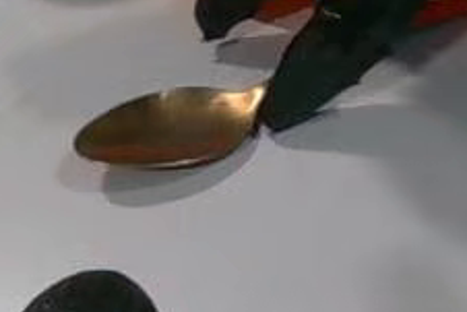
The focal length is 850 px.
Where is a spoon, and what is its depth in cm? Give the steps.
Pixel: (189, 127)
Edge pixels: (78, 133), (258, 124)
Size in the image = sqrt((258 - 78)^2 + (133 - 124)^2) = 180 px
Real size ≈ 6.2 cm
Depth = focal length * real size / size in the image = 850 * 6.2 / 180 = 29.3 cm
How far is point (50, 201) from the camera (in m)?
0.289
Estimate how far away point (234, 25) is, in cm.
32.4
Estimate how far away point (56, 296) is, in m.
0.088
